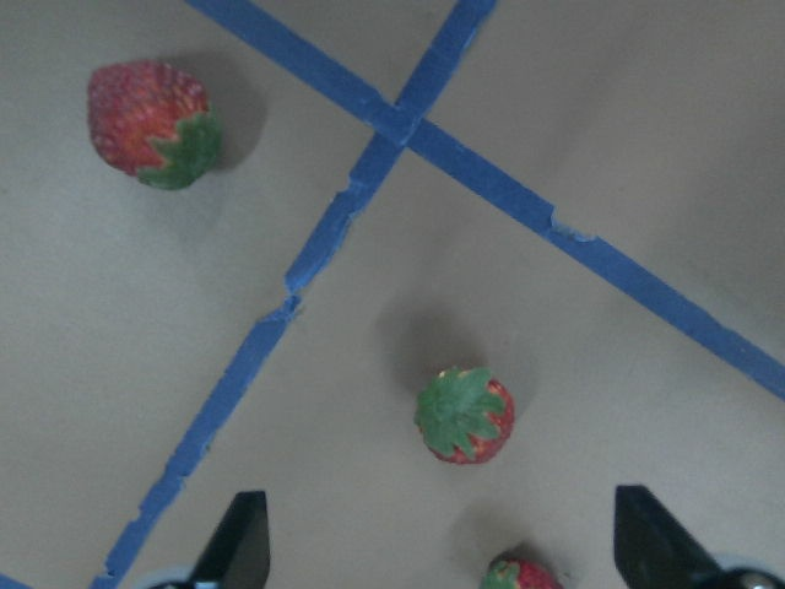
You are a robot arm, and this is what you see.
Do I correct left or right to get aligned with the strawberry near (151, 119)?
Should be left.
